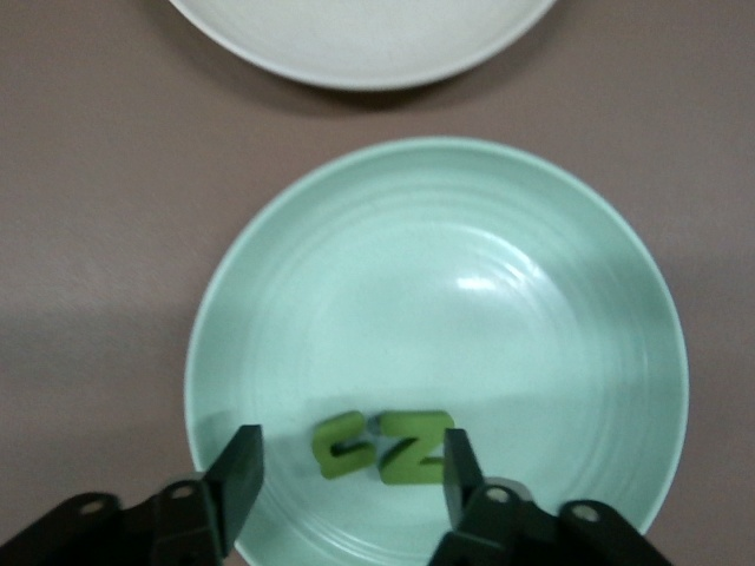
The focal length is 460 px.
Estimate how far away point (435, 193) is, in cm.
19.1
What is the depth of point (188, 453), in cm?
19.8
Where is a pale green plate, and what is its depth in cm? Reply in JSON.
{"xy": [566, 271], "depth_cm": 19.7}
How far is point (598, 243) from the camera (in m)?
0.19
